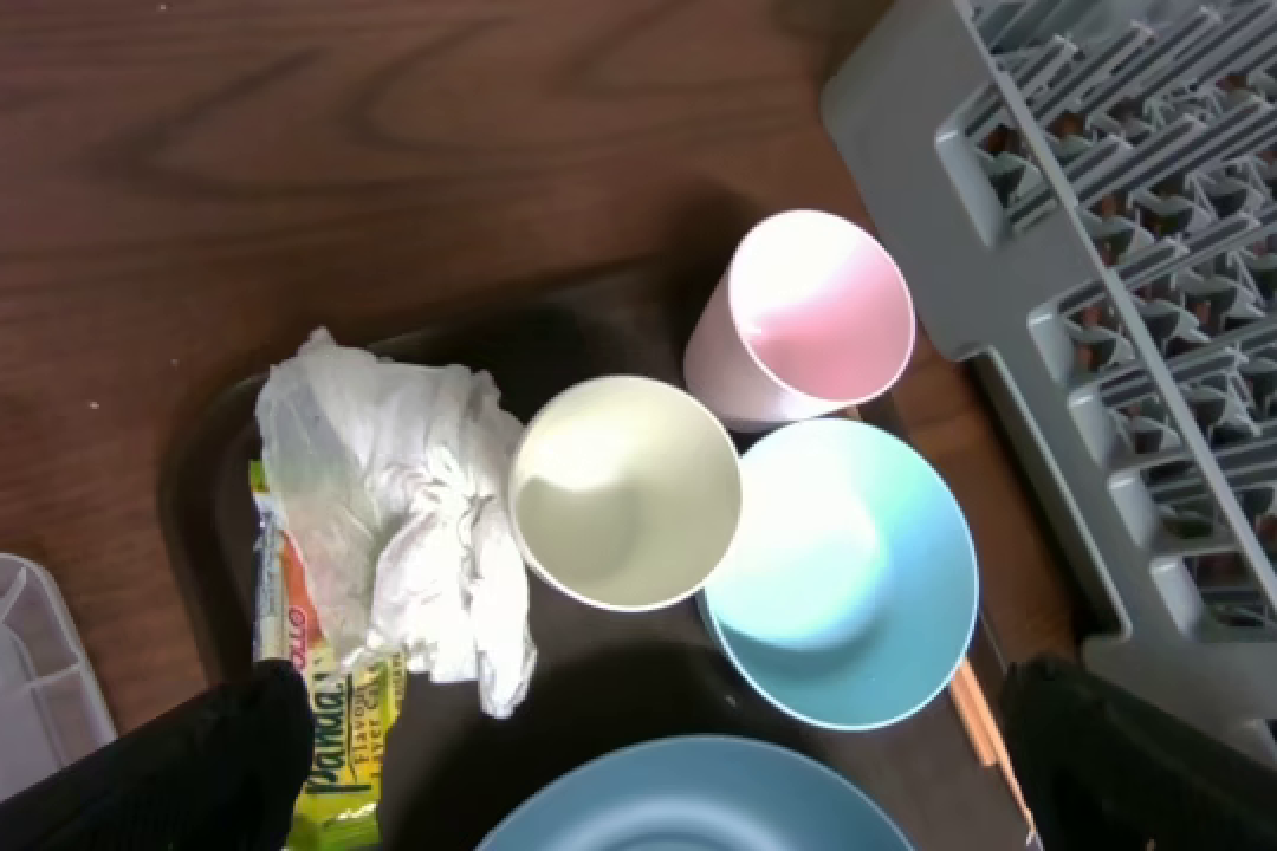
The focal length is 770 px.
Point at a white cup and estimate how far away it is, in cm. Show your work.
Location: (625, 488)
Edges: (588, 604), (661, 384)
Span in the image = √((661 − 588)² + (604 − 384)²) = 232 px
Physical span ≈ 7.5 cm
Depth = focal length × physical span ÷ span in the image = 770 × 7.5 ÷ 232 = 24.9 cm
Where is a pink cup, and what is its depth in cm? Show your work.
Location: (802, 341)
Edges: (755, 430), (863, 230)
Span in the image = √((863 − 755)² + (430 − 230)²) = 227 px
Physical span ≈ 8.8 cm
Depth = focal length × physical span ÷ span in the image = 770 × 8.8 ÷ 227 = 29.9 cm
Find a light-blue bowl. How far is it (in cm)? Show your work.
Location: (840, 603)
Edges: (806, 722), (889, 436)
Span in the image = √((889 − 806)² + (722 − 436)²) = 298 px
Physical span ≈ 11.9 cm
Depth = focal length × physical span ÷ span in the image = 770 × 11.9 ÷ 298 = 30.7 cm
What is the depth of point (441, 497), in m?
0.29
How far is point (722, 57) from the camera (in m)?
0.41
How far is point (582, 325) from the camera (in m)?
0.35
